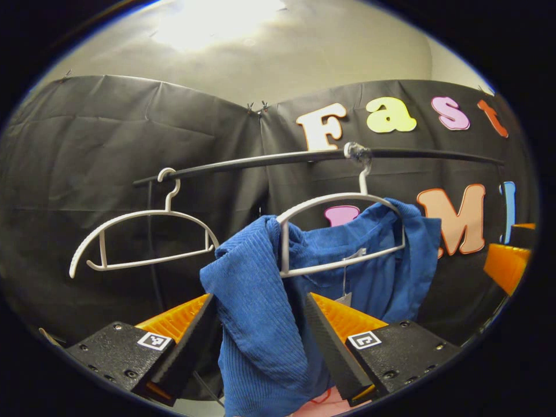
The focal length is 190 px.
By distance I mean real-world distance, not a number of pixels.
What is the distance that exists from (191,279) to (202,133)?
26.39 inches

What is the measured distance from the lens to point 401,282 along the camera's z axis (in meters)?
0.244

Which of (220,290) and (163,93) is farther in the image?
(163,93)

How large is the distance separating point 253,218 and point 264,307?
715 mm

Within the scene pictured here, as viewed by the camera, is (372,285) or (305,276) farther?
(372,285)

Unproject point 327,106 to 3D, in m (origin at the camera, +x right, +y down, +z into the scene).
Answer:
(0.249, -0.550, 0.743)

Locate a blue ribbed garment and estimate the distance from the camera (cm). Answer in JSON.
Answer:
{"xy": [255, 330], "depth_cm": 11.6}

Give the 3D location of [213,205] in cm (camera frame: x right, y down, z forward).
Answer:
(-25.4, -1.2, 69.8)

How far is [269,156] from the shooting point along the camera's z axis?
258 millimetres

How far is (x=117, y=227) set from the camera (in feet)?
1.313

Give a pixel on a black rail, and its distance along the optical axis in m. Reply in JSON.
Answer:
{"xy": [266, 160], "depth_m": 0.259}

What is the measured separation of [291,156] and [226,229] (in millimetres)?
563

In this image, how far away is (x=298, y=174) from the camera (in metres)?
0.821

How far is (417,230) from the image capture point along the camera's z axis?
0.228 meters

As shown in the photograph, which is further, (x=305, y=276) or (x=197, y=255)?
(x=197, y=255)

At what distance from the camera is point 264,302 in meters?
0.127

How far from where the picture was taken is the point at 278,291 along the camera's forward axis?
13.3 centimetres

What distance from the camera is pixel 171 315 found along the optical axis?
0.085 metres

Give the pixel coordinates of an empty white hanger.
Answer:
(145, 231)

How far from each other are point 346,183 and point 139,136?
80.1 centimetres
